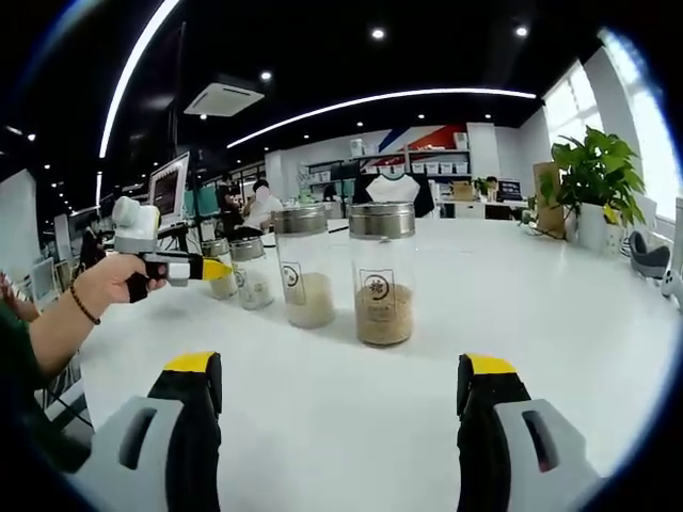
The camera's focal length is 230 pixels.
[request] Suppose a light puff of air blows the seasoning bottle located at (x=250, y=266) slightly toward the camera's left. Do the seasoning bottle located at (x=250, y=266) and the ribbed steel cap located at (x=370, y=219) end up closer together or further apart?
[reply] further apart
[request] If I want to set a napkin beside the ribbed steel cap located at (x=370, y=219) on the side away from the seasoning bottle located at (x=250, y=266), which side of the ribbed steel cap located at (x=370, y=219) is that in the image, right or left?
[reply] right
